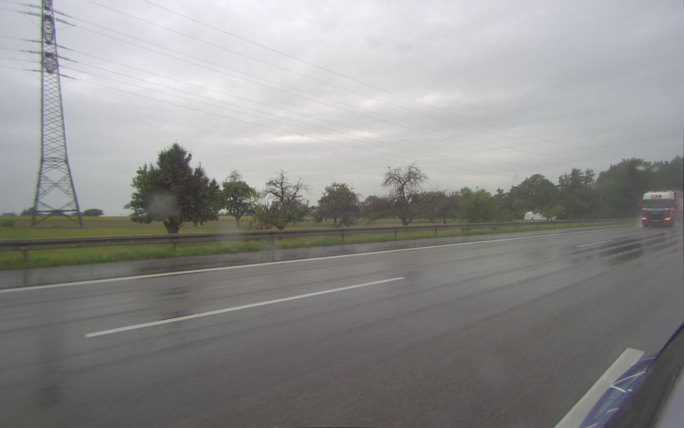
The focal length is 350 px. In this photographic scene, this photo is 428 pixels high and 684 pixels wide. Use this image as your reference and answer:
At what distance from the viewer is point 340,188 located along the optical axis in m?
66.6

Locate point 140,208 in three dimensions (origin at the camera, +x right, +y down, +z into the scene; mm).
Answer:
(-15496, -102, 27896)

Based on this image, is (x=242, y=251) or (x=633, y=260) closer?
(x=633, y=260)

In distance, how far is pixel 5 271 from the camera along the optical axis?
9445 mm

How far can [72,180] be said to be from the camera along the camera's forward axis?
55131 mm

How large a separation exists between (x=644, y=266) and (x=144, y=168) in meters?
30.0

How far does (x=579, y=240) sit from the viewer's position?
18.0 metres

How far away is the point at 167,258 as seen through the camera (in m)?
11.5

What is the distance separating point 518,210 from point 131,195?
6020 centimetres

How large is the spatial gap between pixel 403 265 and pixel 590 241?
41.4 ft

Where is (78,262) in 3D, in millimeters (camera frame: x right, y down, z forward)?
(-7563, 1475, 10342)

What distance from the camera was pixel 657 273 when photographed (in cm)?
845

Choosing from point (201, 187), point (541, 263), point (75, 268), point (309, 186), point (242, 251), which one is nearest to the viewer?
point (75, 268)

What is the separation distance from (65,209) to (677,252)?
72.1 m

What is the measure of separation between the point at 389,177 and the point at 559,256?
1430 inches

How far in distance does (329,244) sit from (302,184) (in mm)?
19441

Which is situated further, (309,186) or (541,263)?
(309,186)

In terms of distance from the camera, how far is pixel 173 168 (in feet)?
93.8

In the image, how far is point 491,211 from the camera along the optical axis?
185 ft

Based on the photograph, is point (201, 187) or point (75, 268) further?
point (201, 187)

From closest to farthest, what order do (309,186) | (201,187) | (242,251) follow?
(242,251) → (201,187) → (309,186)

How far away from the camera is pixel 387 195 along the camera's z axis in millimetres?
46116

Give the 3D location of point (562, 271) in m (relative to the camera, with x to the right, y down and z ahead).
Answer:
(5.50, 1.45, 8.64)
